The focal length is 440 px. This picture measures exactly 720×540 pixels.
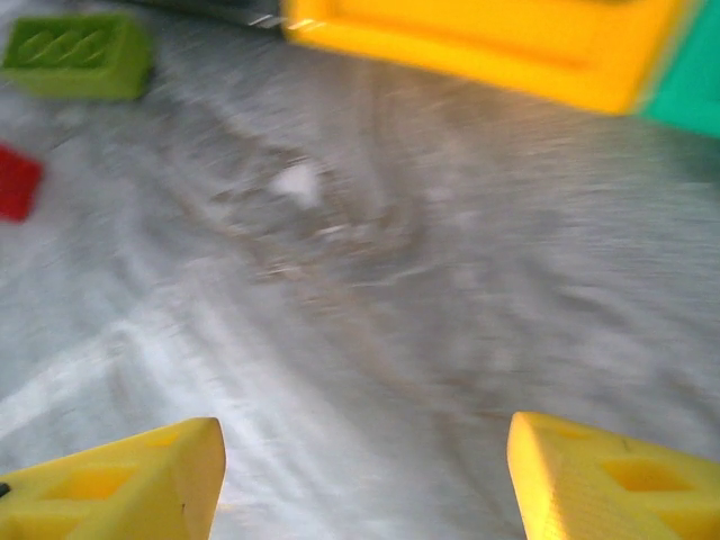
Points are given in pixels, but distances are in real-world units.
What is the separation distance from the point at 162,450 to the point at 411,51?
13.8cm

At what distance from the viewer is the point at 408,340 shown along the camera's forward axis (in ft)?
0.519

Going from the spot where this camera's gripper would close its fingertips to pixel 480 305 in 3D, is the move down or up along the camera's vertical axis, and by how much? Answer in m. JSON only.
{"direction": "up", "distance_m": 0.023}

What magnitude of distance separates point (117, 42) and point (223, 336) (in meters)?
0.141

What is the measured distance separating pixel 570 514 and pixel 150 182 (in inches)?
7.85

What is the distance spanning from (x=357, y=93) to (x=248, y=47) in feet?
0.203

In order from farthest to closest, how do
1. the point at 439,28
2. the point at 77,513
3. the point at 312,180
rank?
the point at 312,180 > the point at 439,28 > the point at 77,513

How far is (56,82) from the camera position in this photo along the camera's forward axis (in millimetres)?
202

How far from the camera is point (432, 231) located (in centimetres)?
16.5

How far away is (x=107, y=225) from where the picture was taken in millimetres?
198

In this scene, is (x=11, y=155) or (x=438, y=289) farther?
(x=11, y=155)

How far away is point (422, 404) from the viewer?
152 millimetres

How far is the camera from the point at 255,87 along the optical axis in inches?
7.80

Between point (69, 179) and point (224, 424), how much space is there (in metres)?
0.142

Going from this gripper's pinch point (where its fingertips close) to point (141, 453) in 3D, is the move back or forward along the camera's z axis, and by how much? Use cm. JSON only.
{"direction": "back", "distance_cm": 2.0}

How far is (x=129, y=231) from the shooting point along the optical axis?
0.195 meters

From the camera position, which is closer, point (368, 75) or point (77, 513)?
point (77, 513)

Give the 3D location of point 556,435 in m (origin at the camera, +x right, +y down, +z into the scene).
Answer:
(0.035, 0.030, 0.078)

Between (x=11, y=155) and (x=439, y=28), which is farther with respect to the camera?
(x=11, y=155)

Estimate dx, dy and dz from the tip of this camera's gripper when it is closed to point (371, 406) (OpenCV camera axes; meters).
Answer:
(0.003, 0.013, 0.062)

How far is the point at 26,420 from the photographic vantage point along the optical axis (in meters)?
0.184

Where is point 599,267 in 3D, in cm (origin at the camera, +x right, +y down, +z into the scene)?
(8.2, -0.1, 15.0)

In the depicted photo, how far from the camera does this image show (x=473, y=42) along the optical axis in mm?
140

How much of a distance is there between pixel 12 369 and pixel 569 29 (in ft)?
0.827

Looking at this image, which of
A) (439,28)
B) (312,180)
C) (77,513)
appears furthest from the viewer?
(312,180)

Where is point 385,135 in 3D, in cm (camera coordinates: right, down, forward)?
(1.0, -5.5, 17.9)

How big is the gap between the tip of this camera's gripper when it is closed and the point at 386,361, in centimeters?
6.5
